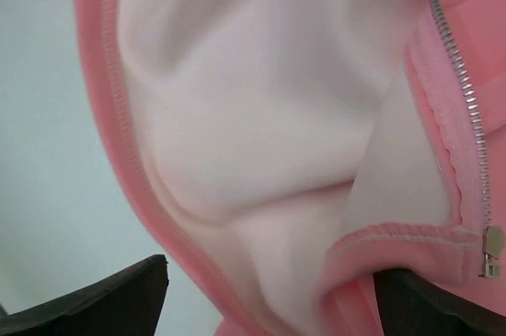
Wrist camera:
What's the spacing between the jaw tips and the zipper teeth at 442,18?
12.3 cm
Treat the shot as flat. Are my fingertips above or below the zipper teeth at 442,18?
below
